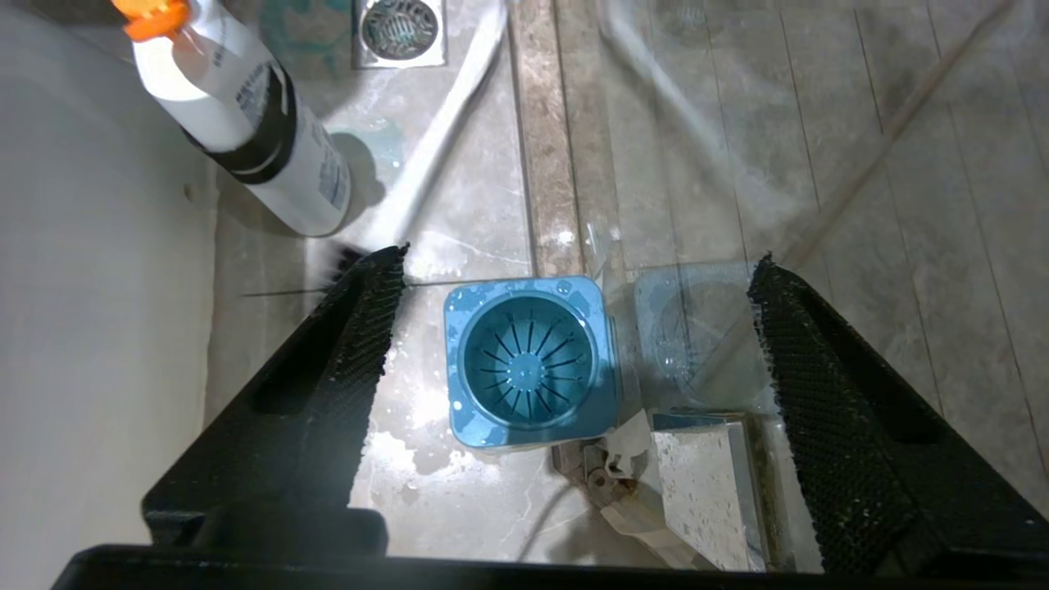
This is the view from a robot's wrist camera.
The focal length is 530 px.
[request] Does the floor drain have to move farther from or closer to the camera to get to the cleaner?
[reply] Closer
[request] is a 24 cm opening between the fingers too small for the blue holder at (533, 396)? Write 1 for yes and 0 for no.
[reply] 0
[request] Pretend the robot grabs the blue holder at (533, 396) and brings it to the cleaner. Does the gripper carry it left or right in the frame?
[reply] Left
[request] Pretend the robot grabs the cleaner and brings it to the floor drain. Does the gripper carry it left or right in the frame?
[reply] Right
[request] Is the floor drain a place that the blue holder at (533, 396) reaches by moving closer to the camera or farther from the camera?
[reply] Farther
[request] Relative to where the blue holder at (533, 396) is in the frame, is the cleaner up or down?
[reply] Up
